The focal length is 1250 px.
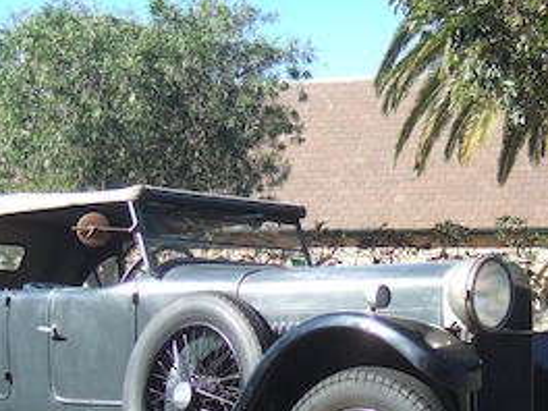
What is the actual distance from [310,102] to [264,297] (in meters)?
21.2

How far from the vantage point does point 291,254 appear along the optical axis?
8089 mm

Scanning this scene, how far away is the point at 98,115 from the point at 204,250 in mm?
10079

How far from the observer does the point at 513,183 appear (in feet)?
75.0

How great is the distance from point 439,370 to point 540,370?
1.28 m

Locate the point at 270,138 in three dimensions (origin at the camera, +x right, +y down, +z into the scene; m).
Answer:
(-0.05, -1.01, 18.91)

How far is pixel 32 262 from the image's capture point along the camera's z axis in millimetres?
8610

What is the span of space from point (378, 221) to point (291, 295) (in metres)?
16.7

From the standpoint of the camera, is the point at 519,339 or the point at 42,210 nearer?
the point at 519,339

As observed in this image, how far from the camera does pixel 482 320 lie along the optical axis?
18.3 feet

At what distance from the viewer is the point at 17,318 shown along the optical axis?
25.0ft

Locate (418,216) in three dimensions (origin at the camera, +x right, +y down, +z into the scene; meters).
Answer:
(2.64, 0.21, 22.80)

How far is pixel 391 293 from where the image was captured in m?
5.94

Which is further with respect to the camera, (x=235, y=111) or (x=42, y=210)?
(x=235, y=111)

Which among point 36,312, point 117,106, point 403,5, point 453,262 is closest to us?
point 453,262

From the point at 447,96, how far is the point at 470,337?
39.0ft

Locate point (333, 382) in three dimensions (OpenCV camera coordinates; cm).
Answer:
(27, 81, 566)

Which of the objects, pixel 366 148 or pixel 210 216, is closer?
pixel 210 216

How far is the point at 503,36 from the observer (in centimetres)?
1015

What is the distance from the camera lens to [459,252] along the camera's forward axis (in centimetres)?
1985

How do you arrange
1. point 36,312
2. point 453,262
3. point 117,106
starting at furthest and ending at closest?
point 117,106
point 36,312
point 453,262

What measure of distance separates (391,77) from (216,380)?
12.0 m

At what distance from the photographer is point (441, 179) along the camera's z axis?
2376 centimetres
